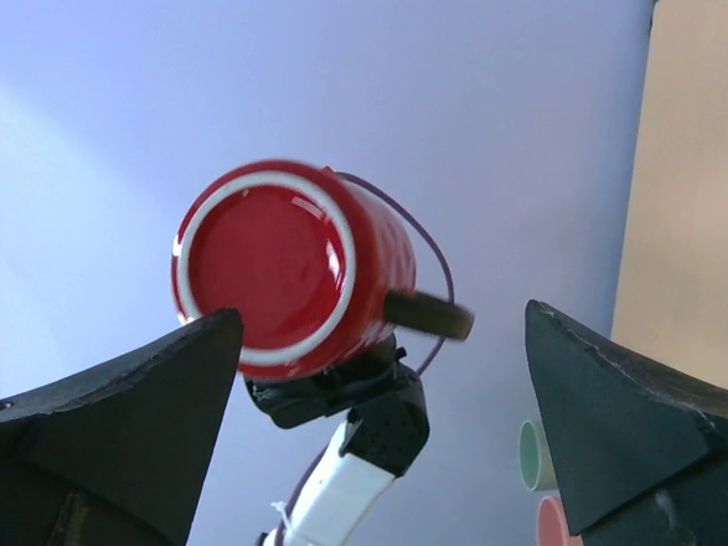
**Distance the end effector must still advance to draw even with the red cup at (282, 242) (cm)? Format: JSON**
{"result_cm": 3.4}

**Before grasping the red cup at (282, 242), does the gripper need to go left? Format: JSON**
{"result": true}

